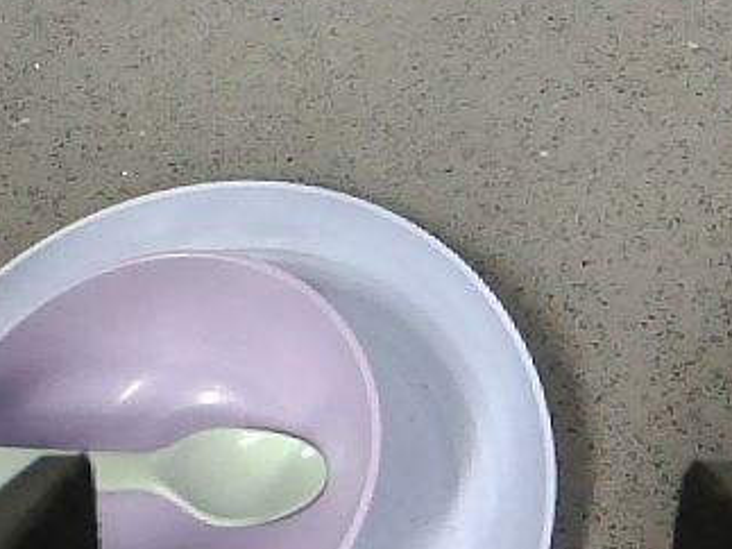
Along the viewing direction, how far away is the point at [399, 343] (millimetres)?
396
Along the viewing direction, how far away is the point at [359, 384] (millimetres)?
337
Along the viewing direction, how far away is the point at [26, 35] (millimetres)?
524
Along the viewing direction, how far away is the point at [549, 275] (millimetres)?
416
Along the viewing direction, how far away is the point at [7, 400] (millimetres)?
364
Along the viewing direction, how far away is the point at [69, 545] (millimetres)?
109
